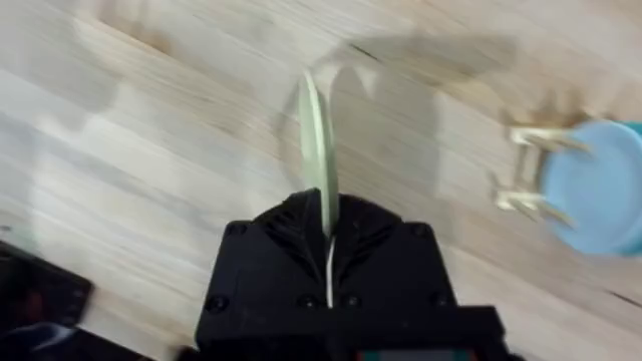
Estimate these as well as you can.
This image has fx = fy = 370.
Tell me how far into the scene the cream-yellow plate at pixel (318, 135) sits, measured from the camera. 7.0in
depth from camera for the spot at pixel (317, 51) 14.1in
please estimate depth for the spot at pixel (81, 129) 15.5in
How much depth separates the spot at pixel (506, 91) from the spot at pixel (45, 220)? 2.7in
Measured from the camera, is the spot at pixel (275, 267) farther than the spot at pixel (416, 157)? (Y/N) N
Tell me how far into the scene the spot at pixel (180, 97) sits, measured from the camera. 14.9in
